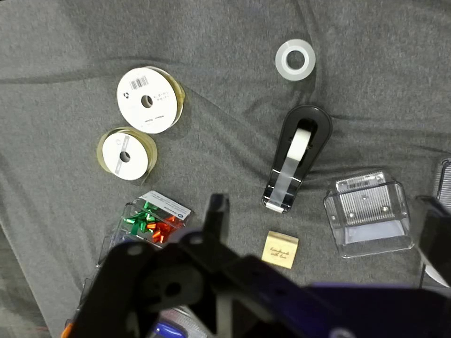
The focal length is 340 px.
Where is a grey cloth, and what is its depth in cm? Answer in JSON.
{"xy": [221, 155], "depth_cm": 55.8}
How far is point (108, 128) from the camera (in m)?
0.59
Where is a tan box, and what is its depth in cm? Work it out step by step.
Position in the image: (280, 249)
Edge pixels: (264, 245), (295, 254)
Span in pixels = sqrt((295 - 264)^2 + (254 - 245)^2) = 32 px
Actual span: about 5.4 cm
Distance from the camera = focal length * actual span / span in pixels = 340 * 5.4 / 32 = 57.4 cm
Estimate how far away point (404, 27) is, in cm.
43.8
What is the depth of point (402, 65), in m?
0.46
